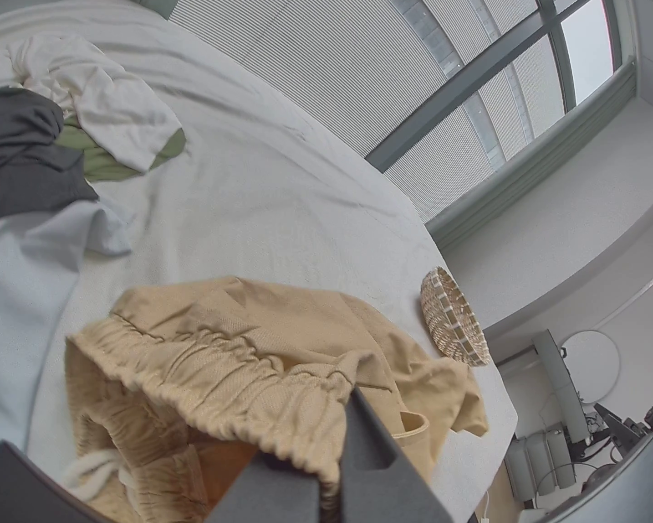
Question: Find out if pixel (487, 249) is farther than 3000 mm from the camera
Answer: no

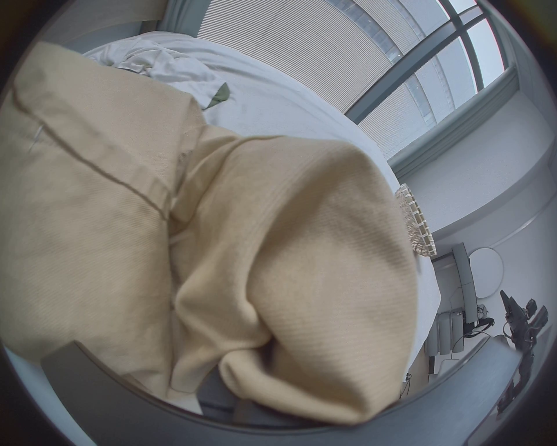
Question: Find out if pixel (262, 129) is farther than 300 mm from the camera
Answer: no

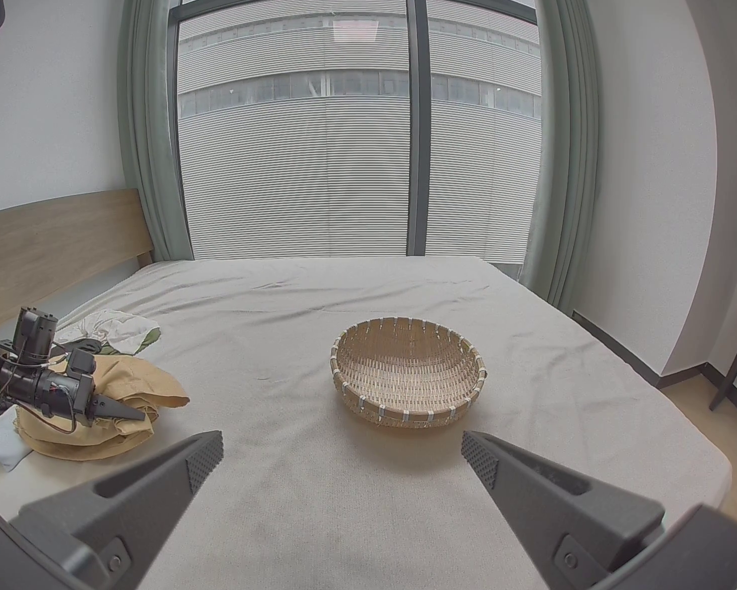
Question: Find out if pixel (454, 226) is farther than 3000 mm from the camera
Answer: no

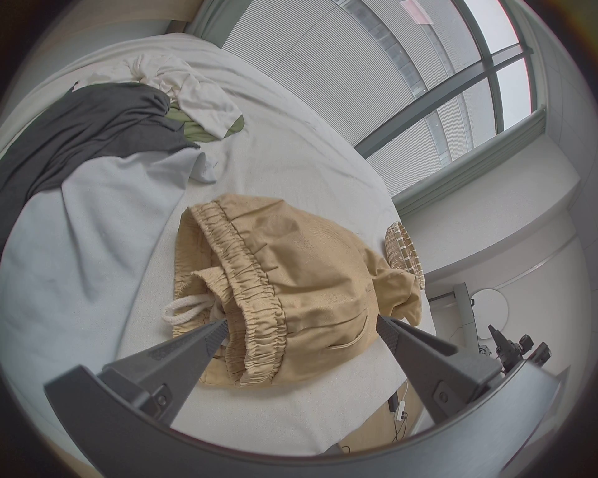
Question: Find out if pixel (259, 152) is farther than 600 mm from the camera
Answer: no

